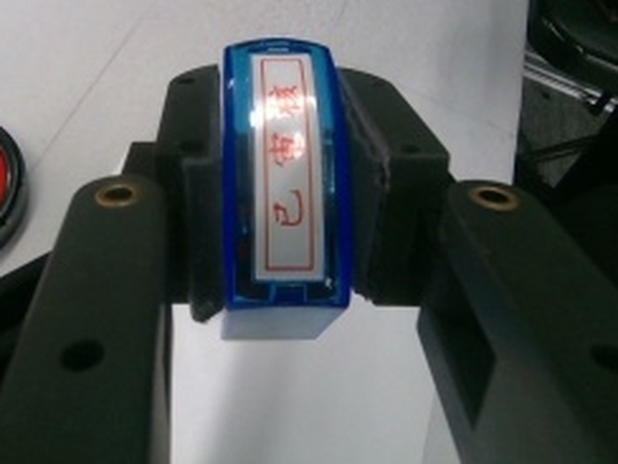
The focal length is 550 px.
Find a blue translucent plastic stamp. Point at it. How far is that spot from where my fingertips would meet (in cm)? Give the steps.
Where the fingertips would meet: at (262, 143), depth ≈ 10.8 cm
Blue translucent plastic stamp: at (287, 239), depth ≈ 9.3 cm
Ahead = object depth - fingertip depth = 9.3 - 10.8 = -1.5 cm
Right of the fingertips ≈ 0.4 cm
Down from the fingertips ≈ 1.7 cm
Straight-line distance = √(ahead² + right² + down²) = √((-1.5)² + 0.4² + 1.7²) = 2.3 cm
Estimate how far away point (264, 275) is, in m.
0.093
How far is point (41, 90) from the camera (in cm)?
24.2
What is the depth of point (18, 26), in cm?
25.9
